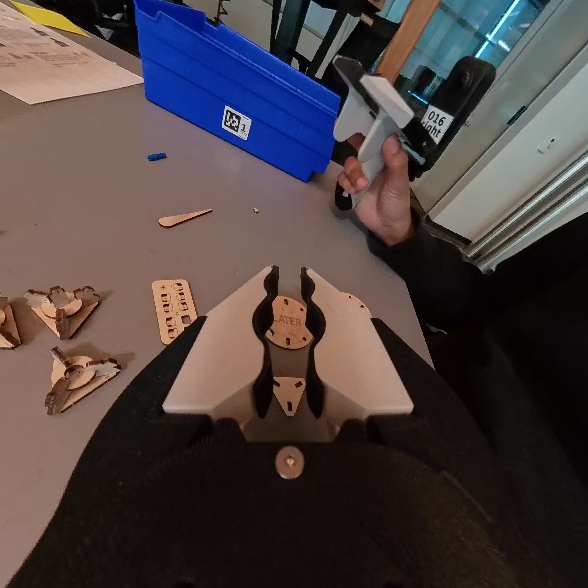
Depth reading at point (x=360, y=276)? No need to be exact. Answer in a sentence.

That's 0.31 m.

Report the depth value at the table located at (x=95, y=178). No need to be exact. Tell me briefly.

Roughly 0.22 m from the viewpoint.

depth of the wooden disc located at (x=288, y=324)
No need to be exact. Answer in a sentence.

I'd say 0.21 m.

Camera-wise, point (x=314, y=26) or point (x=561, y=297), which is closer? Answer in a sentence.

Point (x=561, y=297) is in front.

